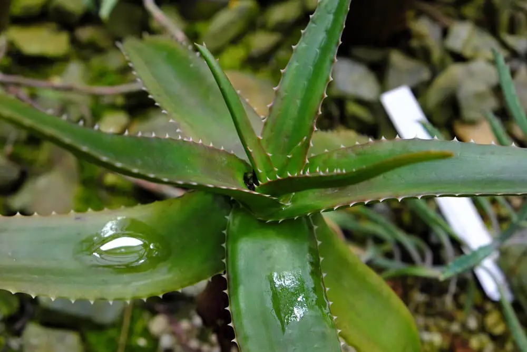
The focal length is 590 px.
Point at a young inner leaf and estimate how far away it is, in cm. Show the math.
Pixel: (240, 120)
Edges: (204, 46), (269, 177)
Size in the image = √((269 - 204)² + (177 - 46)²) = 146 px
Actual size ≈ 6.3 cm
Depth = focal length × actual size / size in the image = 590 × 6.3 / 146 = 25.5 cm
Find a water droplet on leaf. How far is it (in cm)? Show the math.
Pixel: (124, 246)
Edges: (76, 247), (168, 246)
Size in the image = √((168 - 76)² + (247 - 246)²) = 92 px
Actual size ≈ 4.1 cm
Depth = focal length × actual size / size in the image = 590 × 4.1 / 92 = 26.3 cm
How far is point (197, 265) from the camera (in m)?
0.264
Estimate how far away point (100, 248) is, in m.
0.258
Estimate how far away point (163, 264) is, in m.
0.260
